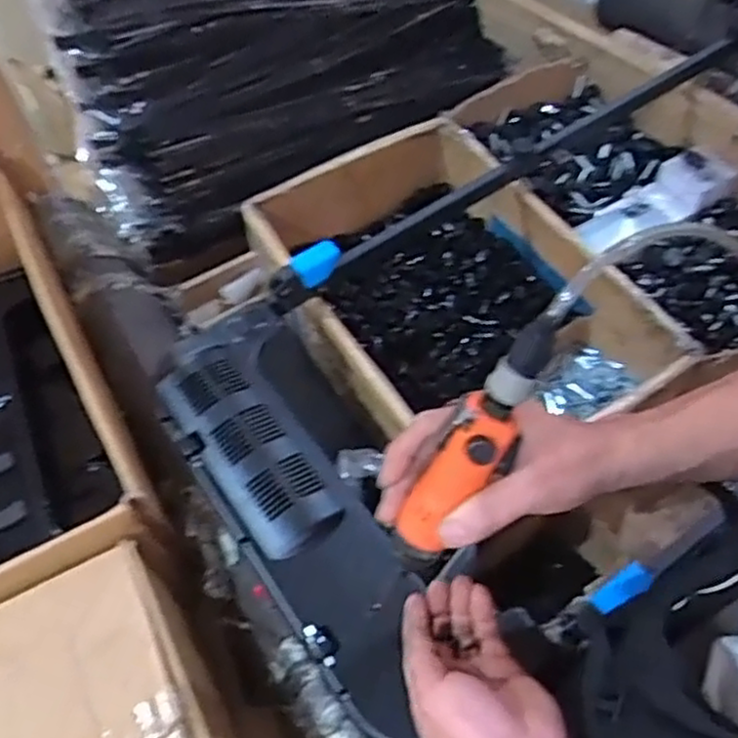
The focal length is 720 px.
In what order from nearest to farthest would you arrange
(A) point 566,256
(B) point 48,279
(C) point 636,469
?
(C) point 636,469
(B) point 48,279
(A) point 566,256

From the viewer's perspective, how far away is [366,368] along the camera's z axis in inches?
32.34

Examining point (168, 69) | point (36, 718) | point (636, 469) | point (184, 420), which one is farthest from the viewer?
point (168, 69)

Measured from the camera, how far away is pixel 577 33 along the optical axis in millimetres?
1156

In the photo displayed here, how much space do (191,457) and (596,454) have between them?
1.302 ft

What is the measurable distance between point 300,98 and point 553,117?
762 millimetres

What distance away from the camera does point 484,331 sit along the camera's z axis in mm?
1016

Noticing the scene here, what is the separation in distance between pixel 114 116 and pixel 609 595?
4.790ft

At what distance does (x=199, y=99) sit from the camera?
1.638 m

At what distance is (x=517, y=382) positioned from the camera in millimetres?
424

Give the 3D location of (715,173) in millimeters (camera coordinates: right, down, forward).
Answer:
(504, -285, 1053)

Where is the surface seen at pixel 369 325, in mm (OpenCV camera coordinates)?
(1, -62, 1027)

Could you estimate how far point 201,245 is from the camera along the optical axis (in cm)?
189.8

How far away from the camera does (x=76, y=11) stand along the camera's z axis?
1366mm

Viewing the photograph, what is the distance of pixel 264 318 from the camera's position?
2.648 ft

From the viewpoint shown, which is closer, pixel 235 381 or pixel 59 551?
pixel 59 551

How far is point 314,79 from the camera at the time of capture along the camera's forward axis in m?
1.717

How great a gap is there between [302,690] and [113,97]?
136.2 centimetres

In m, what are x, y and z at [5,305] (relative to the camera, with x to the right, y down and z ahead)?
(-0.490, -0.086, 0.975)

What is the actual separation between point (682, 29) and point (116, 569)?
1341 mm

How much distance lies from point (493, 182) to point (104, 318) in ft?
1.698

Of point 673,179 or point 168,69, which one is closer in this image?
point 673,179

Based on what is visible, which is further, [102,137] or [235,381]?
[102,137]
